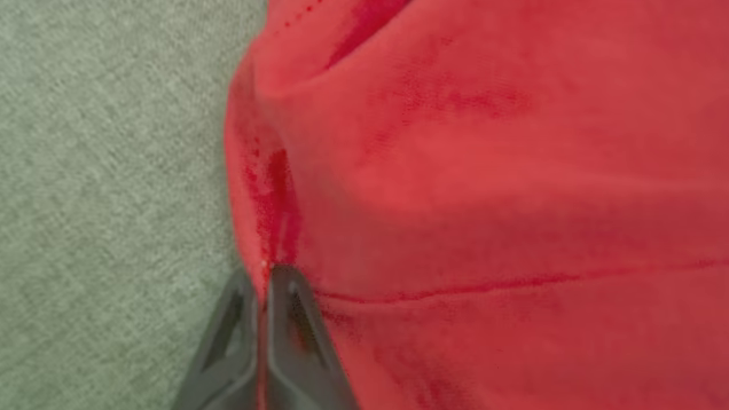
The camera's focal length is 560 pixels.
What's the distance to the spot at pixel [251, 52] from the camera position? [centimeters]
10.5 centimeters.
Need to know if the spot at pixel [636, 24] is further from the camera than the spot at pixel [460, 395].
Yes.
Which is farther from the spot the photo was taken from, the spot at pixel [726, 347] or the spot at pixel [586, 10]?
The spot at pixel [586, 10].
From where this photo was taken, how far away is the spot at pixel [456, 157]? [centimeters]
10.6 centimeters.
